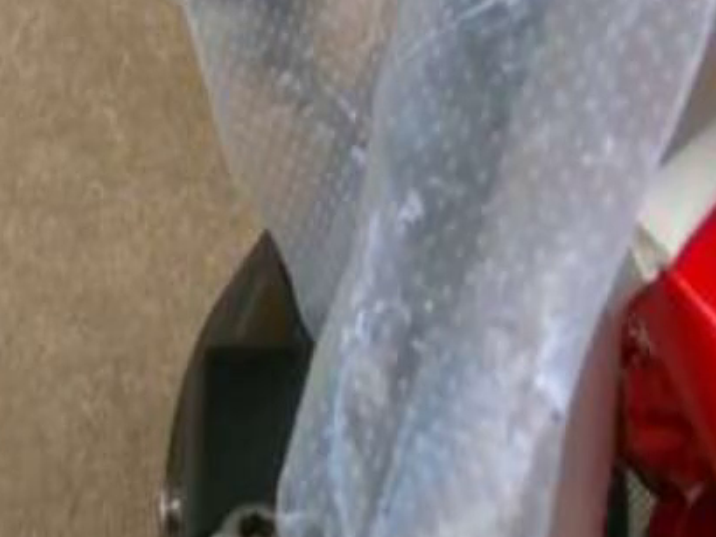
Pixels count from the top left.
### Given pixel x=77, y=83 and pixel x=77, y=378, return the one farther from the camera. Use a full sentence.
Of pixel x=77, y=83 and pixel x=77, y=378, the one with the larger depth is pixel x=77, y=83.

